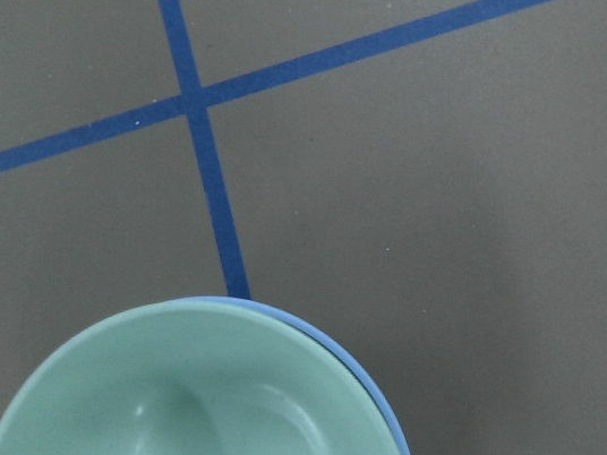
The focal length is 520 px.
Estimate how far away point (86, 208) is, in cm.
24.3
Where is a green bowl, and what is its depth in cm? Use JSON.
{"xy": [182, 409], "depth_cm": 19.5}
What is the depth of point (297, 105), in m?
0.24
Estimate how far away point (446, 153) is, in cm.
22.7
